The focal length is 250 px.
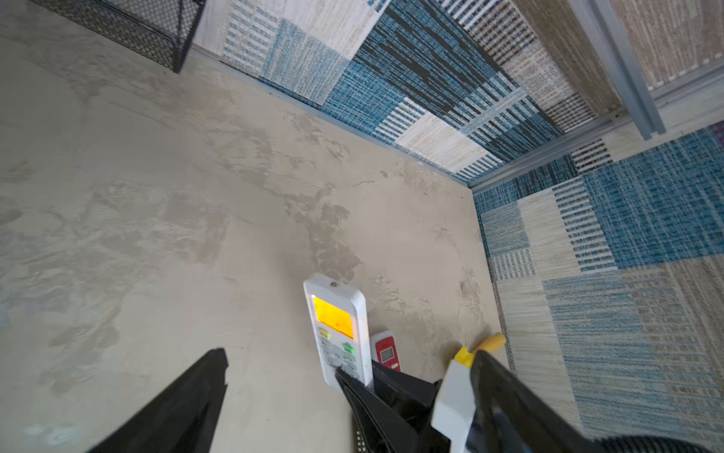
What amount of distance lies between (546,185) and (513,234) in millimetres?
146

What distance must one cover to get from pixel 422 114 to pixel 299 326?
48.9cm

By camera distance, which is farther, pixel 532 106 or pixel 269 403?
pixel 532 106

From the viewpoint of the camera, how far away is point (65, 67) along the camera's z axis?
0.992 feet

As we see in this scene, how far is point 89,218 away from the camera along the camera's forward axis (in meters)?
0.272

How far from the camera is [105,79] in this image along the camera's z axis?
322 millimetres

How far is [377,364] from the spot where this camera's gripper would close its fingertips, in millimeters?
158

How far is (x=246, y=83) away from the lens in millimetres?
443

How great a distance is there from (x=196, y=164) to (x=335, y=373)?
0.308m

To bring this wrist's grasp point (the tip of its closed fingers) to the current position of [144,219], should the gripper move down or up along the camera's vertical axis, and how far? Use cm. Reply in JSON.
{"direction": "up", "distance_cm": 5.0}

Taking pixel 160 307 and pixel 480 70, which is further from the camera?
pixel 480 70

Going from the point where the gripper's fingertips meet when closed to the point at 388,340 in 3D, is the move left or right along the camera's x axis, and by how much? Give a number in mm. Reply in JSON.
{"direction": "right", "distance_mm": 68}

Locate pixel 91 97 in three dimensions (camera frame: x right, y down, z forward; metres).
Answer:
(-0.312, -0.138, 0.307)

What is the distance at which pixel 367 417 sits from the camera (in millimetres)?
220

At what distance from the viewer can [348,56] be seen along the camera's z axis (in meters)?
0.456

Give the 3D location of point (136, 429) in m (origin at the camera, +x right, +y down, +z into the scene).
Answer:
(-0.052, 0.048, 0.062)

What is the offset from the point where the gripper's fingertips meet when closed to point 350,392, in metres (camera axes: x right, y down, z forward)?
(0.003, 0.093, 0.129)

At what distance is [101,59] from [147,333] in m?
0.330

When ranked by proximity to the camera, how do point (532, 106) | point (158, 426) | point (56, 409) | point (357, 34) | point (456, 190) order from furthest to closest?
point (456, 190), point (532, 106), point (357, 34), point (56, 409), point (158, 426)

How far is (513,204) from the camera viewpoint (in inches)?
28.80

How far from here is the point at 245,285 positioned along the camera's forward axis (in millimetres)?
339

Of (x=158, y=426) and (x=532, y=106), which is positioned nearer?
(x=158, y=426)

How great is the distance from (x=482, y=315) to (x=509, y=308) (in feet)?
0.394

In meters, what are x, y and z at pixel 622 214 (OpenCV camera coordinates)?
(0.589, -0.007, 0.540)

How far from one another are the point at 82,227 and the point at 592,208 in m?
0.904

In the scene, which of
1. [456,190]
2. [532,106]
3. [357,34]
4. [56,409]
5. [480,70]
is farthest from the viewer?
[456,190]

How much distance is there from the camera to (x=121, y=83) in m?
0.331
